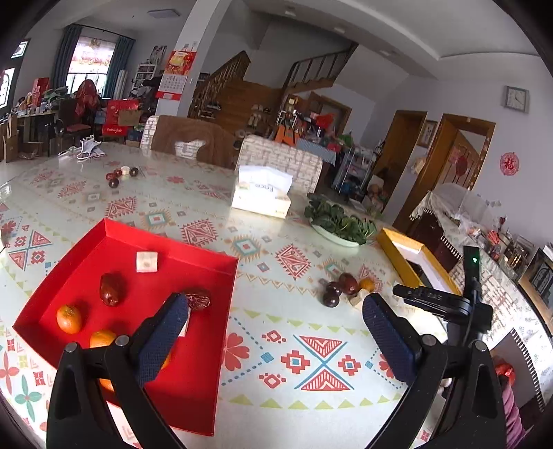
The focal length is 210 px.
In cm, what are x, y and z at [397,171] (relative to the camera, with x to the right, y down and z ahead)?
(202.2, -102.1, 301.6)

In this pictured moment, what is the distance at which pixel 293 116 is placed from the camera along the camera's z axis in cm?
267.1

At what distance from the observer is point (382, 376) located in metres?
0.222

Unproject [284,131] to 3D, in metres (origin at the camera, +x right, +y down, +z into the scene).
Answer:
(0.109, -1.287, 2.471)

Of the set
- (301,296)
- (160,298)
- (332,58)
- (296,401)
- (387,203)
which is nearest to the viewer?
(296,401)

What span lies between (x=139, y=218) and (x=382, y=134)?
4.472 m

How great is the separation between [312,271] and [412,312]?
251 mm

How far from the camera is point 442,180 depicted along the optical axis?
2258mm

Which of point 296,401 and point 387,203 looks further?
point 387,203

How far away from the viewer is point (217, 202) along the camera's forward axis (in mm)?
496

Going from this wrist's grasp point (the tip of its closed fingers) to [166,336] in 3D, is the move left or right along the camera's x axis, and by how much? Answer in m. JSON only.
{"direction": "left", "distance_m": 0.049}

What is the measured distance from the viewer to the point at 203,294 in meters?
0.234

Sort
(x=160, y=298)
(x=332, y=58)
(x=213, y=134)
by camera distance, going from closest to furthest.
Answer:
(x=160, y=298) → (x=213, y=134) → (x=332, y=58)

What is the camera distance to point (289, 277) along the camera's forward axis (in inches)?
14.01

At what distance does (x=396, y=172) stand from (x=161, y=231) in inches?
143.12

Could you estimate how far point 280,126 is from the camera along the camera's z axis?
2.435m

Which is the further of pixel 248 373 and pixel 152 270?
pixel 152 270

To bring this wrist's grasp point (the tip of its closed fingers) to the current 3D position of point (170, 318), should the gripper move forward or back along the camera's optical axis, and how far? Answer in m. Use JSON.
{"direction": "back", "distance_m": 0.046}

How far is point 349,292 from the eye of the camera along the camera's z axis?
34.8cm

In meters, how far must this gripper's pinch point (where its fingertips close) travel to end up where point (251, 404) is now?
0.143

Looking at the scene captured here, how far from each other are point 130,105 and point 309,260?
287.8 cm

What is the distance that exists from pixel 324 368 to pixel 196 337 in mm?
158

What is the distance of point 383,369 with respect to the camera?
233 millimetres

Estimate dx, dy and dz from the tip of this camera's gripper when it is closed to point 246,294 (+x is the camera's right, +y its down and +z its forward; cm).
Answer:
(-4.2, 5.2, 16.1)

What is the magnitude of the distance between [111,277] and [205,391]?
17.1cm

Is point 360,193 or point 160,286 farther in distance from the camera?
point 360,193

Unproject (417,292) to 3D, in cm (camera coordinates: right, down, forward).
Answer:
(20.7, 8.7, 25.2)
